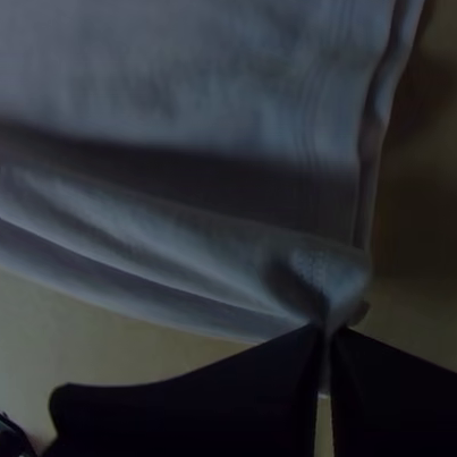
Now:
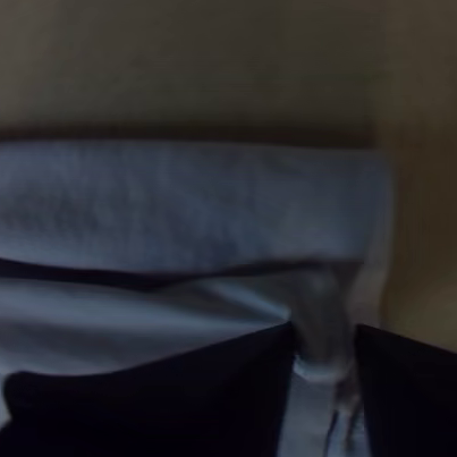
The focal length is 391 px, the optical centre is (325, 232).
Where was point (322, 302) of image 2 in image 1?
moved
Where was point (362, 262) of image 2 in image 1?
moved
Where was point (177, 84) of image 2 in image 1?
out of view
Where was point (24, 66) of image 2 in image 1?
out of view
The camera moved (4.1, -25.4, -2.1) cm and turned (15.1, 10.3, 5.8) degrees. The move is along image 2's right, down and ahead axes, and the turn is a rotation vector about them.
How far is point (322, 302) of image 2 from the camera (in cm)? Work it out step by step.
Match in image 1: it moved, so can't triangulate
Estimated depth ≈ 11.2 cm
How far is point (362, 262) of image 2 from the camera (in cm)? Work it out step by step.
Match in image 1: it moved, so can't triangulate
Estimated depth ≈ 11.8 cm
